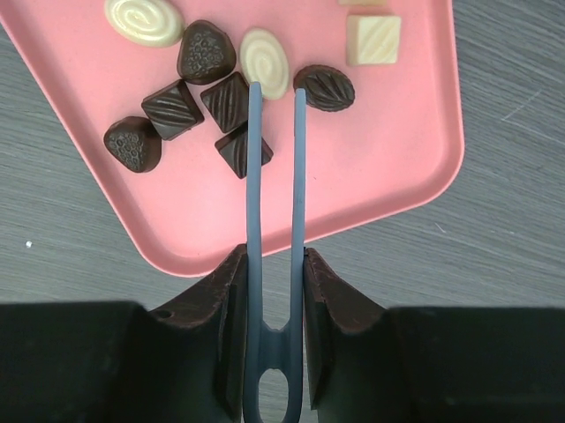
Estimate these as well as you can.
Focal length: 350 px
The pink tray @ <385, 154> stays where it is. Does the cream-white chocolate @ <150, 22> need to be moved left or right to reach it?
right
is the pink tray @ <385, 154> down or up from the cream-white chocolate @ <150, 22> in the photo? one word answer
down
